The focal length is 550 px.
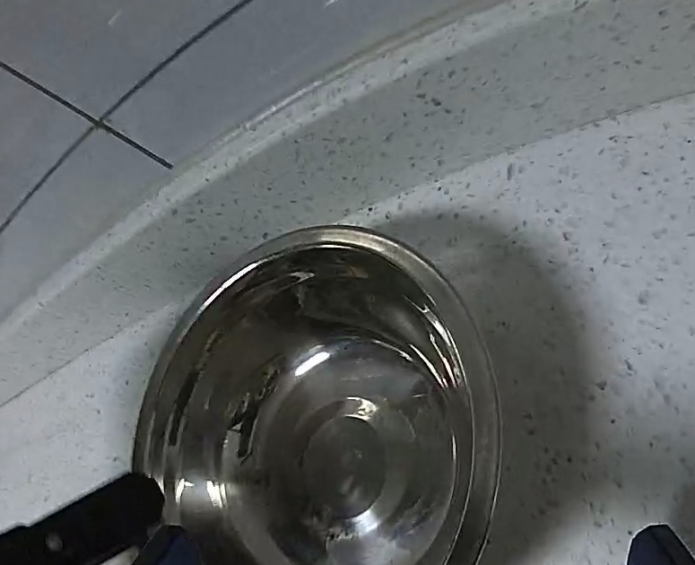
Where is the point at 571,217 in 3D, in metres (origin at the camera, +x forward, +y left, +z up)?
(0.147, -0.063, 0.020)

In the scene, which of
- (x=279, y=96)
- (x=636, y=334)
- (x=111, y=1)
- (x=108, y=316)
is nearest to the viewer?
(x=636, y=334)

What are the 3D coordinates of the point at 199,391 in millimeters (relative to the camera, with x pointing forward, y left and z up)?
(174, 49, -35)

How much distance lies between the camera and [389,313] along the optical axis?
156 millimetres

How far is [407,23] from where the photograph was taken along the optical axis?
0.157 meters

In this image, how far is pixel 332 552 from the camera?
148 millimetres

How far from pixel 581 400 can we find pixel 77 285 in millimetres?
244

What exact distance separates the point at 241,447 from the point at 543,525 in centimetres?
9.9

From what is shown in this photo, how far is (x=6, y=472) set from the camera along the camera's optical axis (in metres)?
0.345

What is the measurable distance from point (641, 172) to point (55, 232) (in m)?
0.251

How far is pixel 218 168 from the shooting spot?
210 mm

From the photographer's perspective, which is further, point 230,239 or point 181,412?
point 230,239

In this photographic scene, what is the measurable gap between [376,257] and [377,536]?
0.078m

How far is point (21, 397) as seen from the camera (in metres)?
0.361

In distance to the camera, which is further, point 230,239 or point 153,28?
point 230,239

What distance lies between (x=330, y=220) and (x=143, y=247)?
0.091 meters

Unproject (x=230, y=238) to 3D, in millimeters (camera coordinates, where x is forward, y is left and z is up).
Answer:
(240, 52, 21)

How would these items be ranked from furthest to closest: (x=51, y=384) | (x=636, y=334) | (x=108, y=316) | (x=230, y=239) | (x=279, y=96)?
(x=51, y=384), (x=108, y=316), (x=230, y=239), (x=279, y=96), (x=636, y=334)

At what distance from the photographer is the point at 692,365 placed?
4.38 inches

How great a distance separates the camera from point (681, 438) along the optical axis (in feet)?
0.350

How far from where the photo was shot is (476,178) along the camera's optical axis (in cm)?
17.3

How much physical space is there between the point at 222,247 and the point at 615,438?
18.3cm

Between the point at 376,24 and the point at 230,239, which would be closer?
the point at 376,24
